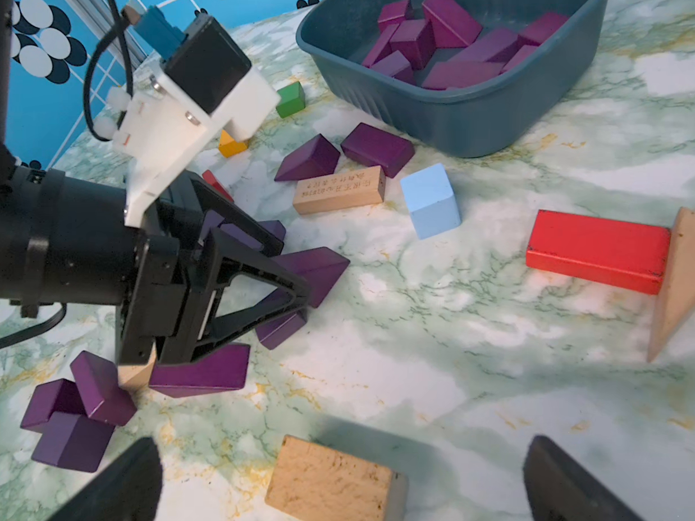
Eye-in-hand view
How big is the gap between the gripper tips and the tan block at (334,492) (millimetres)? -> approx. 89 millimetres
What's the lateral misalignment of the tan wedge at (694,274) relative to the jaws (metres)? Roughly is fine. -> right 0.15 metres
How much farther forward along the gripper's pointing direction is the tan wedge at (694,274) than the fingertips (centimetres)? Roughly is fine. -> approx. 8 centimetres
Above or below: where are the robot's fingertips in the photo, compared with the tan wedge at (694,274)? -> below
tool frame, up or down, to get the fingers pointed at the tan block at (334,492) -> down
